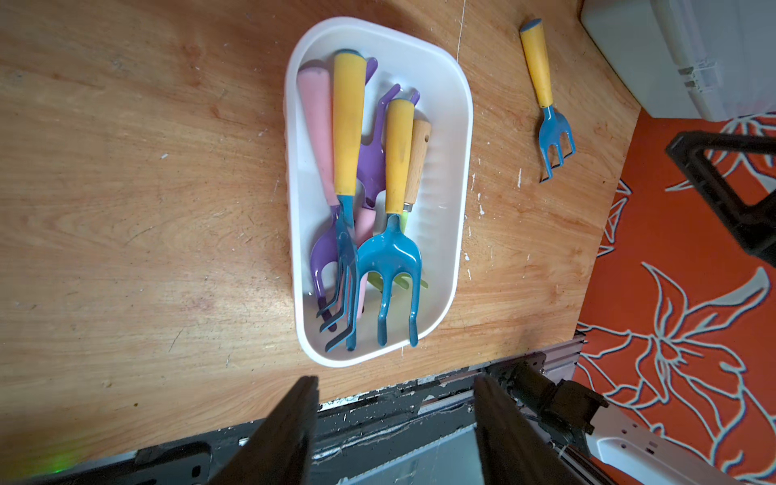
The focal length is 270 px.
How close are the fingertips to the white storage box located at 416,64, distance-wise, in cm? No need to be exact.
Approx. 23 cm.
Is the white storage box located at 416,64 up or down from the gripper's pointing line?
Up.
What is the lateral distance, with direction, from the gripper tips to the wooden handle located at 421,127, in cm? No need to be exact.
3 cm right.
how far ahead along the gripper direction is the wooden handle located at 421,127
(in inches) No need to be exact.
Approx. 9 in.
